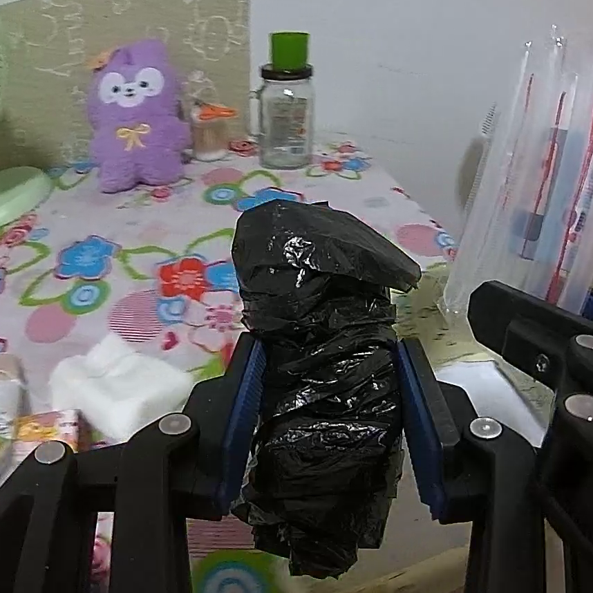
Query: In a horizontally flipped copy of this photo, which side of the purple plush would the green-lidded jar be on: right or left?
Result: Left.
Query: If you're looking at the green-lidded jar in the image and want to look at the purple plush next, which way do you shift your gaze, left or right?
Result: Left.
